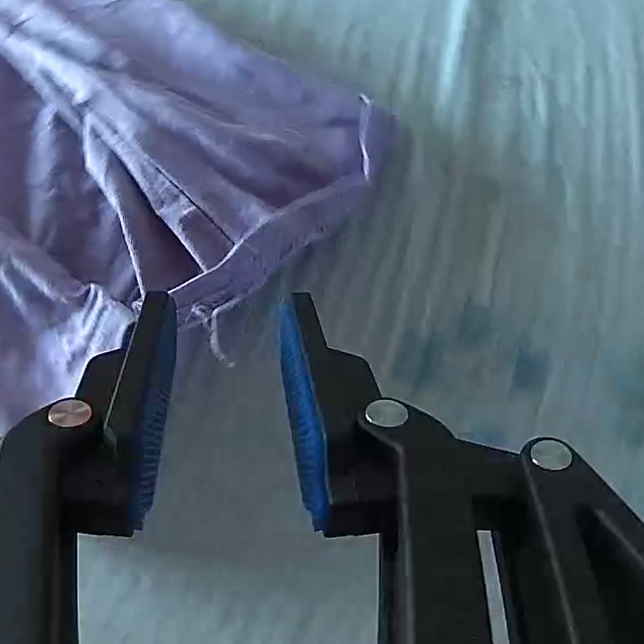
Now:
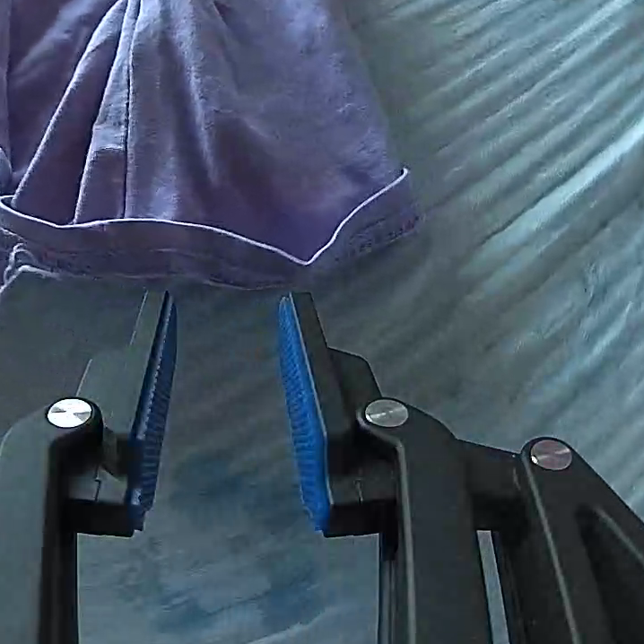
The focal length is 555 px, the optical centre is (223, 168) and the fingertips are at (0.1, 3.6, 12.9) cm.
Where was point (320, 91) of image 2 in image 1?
[276, 94]
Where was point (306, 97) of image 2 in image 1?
[270, 104]
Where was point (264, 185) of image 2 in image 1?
[297, 163]
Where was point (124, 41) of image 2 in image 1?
[125, 151]
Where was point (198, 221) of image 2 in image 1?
[284, 207]
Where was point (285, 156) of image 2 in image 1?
[293, 141]
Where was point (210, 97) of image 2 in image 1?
[224, 136]
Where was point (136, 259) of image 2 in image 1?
[275, 251]
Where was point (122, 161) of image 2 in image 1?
[201, 214]
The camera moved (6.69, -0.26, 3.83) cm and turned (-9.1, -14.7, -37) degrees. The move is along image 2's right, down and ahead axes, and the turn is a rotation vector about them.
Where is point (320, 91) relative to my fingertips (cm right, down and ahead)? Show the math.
In image 1: (276, 94)
Lens distortion: small
Corrected for the turn = (276, 94) rotated by (9.1, 14.7, 37) degrees = (488, 99)
Disparity in x = 488 − 320 = 168 px
Pixels from centre = 488 − 223 = 265 px
Depth = (focal length × move right − pixels from centre × move ahead) ÷ disparity = (555 × 6.69 − 265 × 3.83) ÷ 168 = (3712.95 − 1014.95) ÷ 168 = 2698 ÷ 168 = 16.1 cm
Right of the camera = (x − centre x) × depth ÷ focal length = (320 − 223) × 16.1 ÷ 555 = 2.8 cm
Down from the camera = (y − centre y) × depth ÷ focal length = (91 − 168) × 16.1 ÷ 555 = -2.2 cm
Offset = (right, down, depth) − fingertips = (2.8, -2.2, 16.1) − (0.1, 3.6, 12.9) = (2.7, -5.8, 3.2) cm
Is that point where the fingertips would close? no
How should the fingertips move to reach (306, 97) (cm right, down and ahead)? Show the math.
In image 1: (270, 104)
Lens distortion: small
Corrected for the turn = (270, 104) rotated by (9.1, 14.7, 37) degrees = (475, 104)
Disparity in x = 475 − 306 = 169 px
Pixels from centre = 475 − 223 = 252 px
Depth = (focal length × move right − pixels from centre × move ahead) ÷ disparity = (555 × 6.69 − 252 × 3.83) ÷ 169 = (3712.95 − 965.16) ÷ 169 = 2747.79 ÷ 169 = 16.3 cm
Right of the camera = (x − centre x) × depth ÷ focal length = (306 − 223) × 16.3 ÷ 555 = 2.4 cm
Down from the camera = (y − centre y) × depth ÷ focal length = (97 − 168) × 16.3 ÷ 555 = -2.1 cm
Offset = (right, down, depth) − fingertips = (2.4, -2.1, 16.3) − (0.1, 3.6, 12.9) = (2.3, -5.7, 3.4) cm
Is that point where the fingertips would close? no
